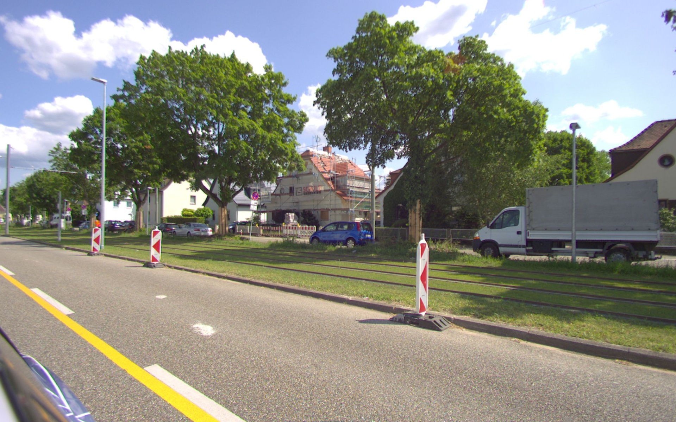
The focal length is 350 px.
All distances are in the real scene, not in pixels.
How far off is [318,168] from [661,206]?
31.9 metres

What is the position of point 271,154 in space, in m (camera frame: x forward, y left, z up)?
(28.55, 5.00, 4.38)

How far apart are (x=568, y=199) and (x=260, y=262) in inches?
446

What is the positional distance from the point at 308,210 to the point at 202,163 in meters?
14.6

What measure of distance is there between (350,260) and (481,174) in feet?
44.0

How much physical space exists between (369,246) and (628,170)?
18291 millimetres

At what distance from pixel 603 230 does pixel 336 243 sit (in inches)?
465

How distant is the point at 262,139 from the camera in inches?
934

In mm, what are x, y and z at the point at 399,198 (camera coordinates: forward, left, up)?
(32433, -6190, 1028)

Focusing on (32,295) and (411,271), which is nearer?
(32,295)

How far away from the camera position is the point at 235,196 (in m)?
28.3

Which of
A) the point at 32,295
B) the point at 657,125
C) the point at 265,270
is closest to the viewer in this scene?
the point at 32,295

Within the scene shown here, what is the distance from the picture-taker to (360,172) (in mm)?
41842

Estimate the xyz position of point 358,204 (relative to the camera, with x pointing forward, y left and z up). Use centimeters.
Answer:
(3669, -271, 55)

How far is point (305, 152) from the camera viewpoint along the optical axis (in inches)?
1554

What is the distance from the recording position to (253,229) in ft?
133

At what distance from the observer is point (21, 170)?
1622 inches

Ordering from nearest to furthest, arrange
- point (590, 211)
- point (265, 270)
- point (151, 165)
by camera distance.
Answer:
point (265, 270)
point (590, 211)
point (151, 165)

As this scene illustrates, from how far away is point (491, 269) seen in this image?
36.1ft

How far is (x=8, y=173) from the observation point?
4025cm

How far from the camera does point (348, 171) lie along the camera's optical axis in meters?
40.1

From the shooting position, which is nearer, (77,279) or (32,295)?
(32,295)

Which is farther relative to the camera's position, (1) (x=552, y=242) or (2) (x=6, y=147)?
(2) (x=6, y=147)
